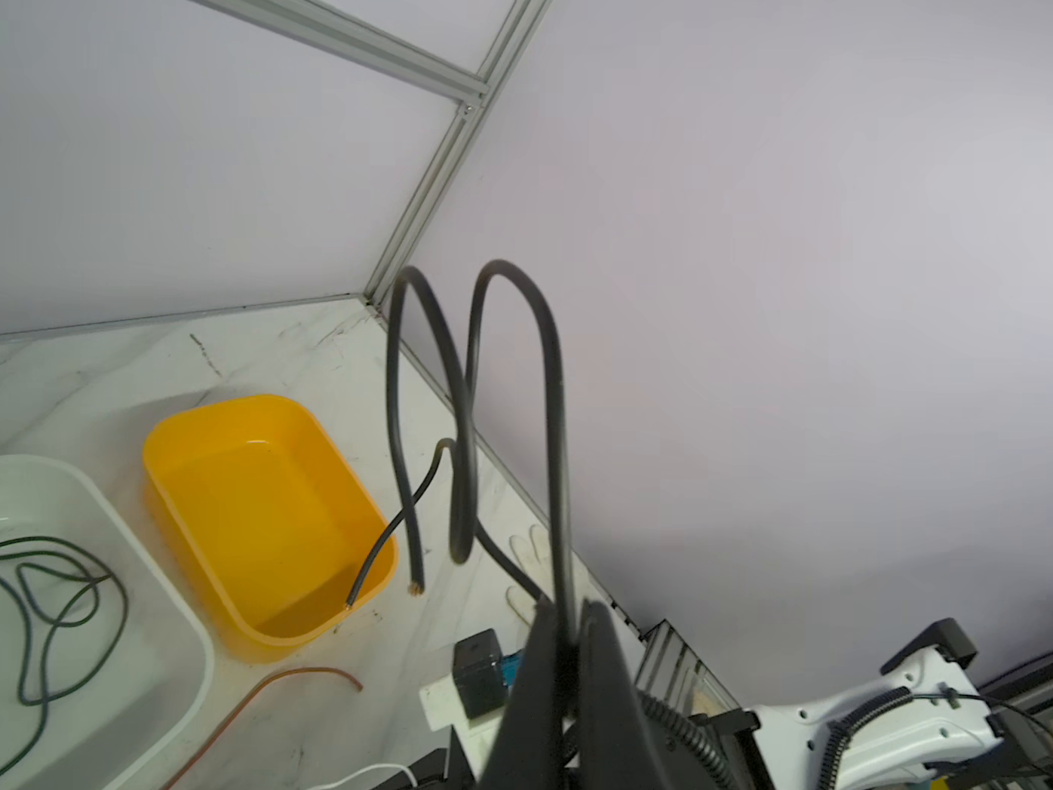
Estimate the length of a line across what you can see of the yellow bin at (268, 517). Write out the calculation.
Actual size ≈ 24.5 cm
Edges: (206, 406), (330, 628)
Size in the image = √((330 - 206)² + (628 - 406)²) = 254 px
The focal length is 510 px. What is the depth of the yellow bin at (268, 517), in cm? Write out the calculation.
Depth = focal length × actual size / size in the image = 510 × 24.5 / 254 = 49.2 cm
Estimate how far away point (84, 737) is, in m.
0.361
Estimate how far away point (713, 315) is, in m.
0.694
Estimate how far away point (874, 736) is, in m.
0.363
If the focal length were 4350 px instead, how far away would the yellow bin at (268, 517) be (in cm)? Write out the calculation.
Depth = focal length × actual size / size in the image = 4350 × 24.5 / 254 = 419.6 cm
